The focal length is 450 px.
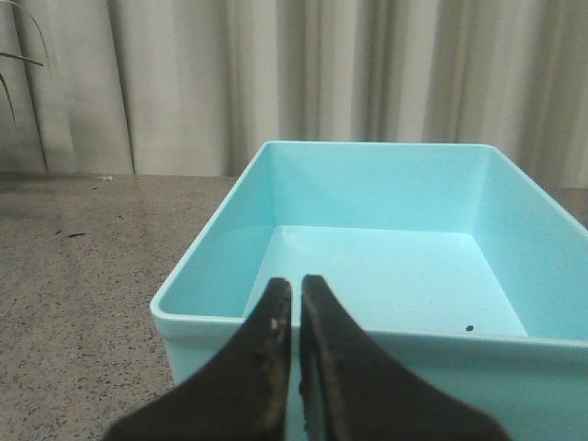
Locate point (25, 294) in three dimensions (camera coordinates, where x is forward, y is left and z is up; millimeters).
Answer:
(419, 247, -85)

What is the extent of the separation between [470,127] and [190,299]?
0.52 meters

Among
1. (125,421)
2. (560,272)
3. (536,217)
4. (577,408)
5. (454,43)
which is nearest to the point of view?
(125,421)

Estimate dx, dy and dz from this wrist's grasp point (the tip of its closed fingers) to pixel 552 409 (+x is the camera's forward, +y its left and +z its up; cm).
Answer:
(8.7, -11.5, -5.9)

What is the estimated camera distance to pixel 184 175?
71.3cm

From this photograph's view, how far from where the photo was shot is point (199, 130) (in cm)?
67.9

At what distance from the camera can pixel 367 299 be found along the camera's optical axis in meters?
0.38

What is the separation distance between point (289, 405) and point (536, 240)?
0.724 ft

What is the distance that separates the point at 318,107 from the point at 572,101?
34.7 cm

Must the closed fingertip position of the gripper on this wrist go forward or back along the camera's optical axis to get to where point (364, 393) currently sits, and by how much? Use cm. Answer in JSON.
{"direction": "back", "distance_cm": 5.5}

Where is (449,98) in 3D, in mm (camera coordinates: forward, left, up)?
(640, -218, 145)

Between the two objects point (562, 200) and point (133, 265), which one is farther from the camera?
point (562, 200)

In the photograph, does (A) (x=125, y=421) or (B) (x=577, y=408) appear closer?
(A) (x=125, y=421)

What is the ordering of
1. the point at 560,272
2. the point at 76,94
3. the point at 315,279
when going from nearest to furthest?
1. the point at 315,279
2. the point at 560,272
3. the point at 76,94

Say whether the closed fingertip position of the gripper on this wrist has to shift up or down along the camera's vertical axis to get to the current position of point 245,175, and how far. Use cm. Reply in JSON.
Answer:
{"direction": "up", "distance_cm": 5.6}

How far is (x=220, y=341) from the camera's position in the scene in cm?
21.0

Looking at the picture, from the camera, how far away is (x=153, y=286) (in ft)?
1.40

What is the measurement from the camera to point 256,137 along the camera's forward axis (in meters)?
0.68

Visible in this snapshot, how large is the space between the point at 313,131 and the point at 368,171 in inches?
9.26

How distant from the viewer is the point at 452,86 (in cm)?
63.3

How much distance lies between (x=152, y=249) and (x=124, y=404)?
8.54 inches

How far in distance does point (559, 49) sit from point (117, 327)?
24.24 inches

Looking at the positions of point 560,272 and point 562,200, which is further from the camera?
point 562,200

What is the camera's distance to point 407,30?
23.68 inches

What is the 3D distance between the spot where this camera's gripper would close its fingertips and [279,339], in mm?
37

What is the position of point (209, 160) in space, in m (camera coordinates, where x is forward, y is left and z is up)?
(0.696, 0.130, 0.064)

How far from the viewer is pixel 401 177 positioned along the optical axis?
476mm
